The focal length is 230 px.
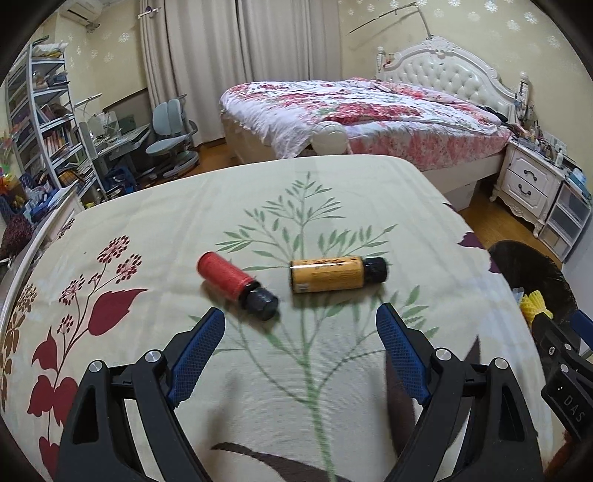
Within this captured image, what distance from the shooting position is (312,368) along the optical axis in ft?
0.418

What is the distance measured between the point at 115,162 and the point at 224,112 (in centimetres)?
120.6

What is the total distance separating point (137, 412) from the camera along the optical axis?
98mm

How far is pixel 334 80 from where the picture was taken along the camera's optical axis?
253.3 cm

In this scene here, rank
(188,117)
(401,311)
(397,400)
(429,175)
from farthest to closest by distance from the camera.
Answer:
(188,117), (429,175), (401,311), (397,400)

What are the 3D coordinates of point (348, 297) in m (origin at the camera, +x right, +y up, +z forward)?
(0.038, -0.035, 0.164)

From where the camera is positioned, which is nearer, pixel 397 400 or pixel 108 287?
pixel 397 400

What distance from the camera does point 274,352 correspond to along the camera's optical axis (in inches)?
5.37

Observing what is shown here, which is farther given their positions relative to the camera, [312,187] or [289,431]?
[312,187]

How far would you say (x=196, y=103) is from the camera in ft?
6.785

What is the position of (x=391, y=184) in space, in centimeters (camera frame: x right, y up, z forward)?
(12.7, 8.8, 28.1)

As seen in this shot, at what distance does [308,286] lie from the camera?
156 millimetres

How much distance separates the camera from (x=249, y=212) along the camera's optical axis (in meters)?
0.250

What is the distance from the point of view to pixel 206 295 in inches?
6.78

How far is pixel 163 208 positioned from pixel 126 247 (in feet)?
0.270

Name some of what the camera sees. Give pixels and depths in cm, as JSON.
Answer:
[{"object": "orange bottle", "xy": [333, 274], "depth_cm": 15.4}, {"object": "floral tablecloth", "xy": [148, 230], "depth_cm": 25.1}, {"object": "red bottle", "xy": [229, 280], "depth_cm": 15.5}, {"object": "bed", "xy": [352, 115], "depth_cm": 57.6}]

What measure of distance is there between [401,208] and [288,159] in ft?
0.661

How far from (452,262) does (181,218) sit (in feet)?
1.013
